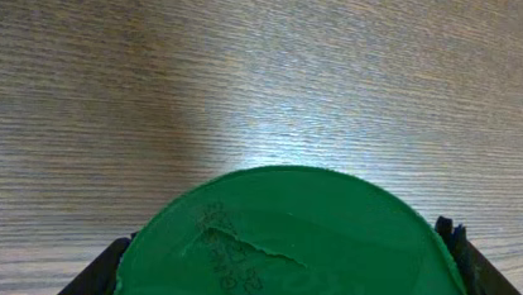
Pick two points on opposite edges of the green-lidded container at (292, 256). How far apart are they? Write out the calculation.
Real size ≈ 6.0 cm
Opposite edges: (124, 255), (450, 255)
Size in pixels = 450 - 124 = 326 px
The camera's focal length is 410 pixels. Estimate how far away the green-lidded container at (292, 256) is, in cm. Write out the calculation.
Distance = focal length * real size / size in pixels = 410 * 6.0 / 326 = 7.5 cm
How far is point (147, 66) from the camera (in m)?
0.138
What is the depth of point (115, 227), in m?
0.151
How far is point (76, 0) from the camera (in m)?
0.124
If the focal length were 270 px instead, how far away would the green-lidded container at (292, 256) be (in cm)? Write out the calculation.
Distance = focal length * real size / size in pixels = 270 * 6.0 / 326 = 5.0 cm
